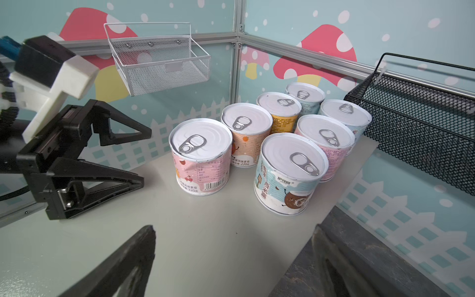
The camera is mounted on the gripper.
**Find: distance between gripper tips and the short round white-lidded can @ (320, 128). Answer in centimeters.**
Approximately 20.1 centimetres.

